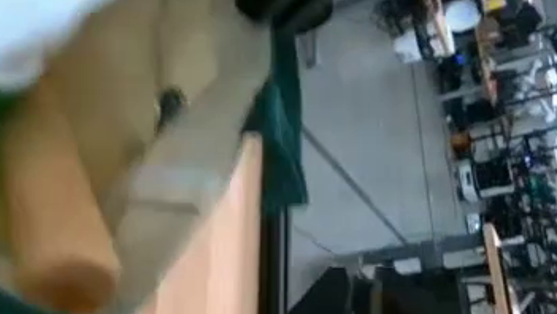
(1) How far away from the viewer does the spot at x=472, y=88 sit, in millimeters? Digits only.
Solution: 4694
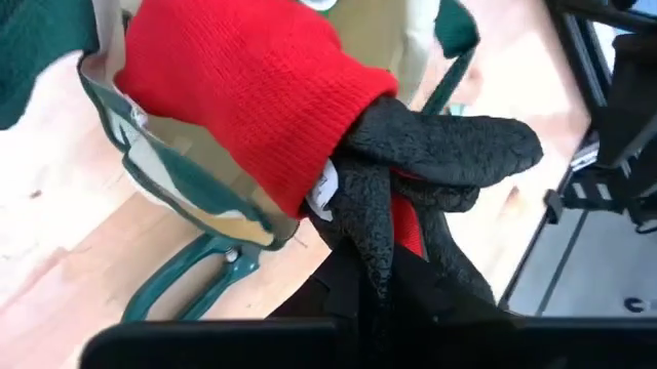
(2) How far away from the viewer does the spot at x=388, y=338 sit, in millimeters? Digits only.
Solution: 81
